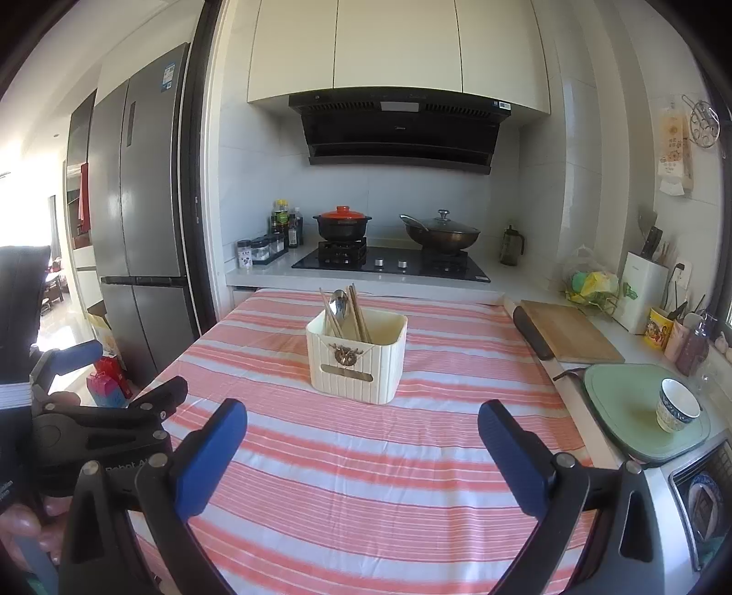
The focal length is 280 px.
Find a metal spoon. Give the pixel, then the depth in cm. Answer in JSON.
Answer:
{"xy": [339, 303], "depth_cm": 55.3}

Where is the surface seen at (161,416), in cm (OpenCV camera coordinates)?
(-11.4, 5.7, 12.4)

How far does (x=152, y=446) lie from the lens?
9.3 centimetres

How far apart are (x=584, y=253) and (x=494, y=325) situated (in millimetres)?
511

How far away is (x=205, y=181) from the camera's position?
785mm

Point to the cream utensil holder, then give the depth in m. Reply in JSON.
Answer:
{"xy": [356, 362], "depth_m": 0.456}

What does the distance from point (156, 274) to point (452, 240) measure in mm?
1252

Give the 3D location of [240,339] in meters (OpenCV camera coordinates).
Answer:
(-0.304, 0.059, 0.666)

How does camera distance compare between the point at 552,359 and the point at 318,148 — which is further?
the point at 318,148

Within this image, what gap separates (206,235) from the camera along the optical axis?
2.848 feet

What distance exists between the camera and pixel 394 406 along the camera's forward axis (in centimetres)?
48.0

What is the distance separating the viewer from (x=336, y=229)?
111.3 centimetres

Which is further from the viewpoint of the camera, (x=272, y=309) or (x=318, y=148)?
(x=318, y=148)

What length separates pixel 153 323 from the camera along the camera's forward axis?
3.655ft

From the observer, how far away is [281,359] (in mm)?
597

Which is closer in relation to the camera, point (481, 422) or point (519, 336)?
point (481, 422)

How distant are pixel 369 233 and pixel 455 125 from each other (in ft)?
2.329

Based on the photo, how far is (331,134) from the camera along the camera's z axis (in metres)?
1.091

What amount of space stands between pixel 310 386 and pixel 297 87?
110.7cm
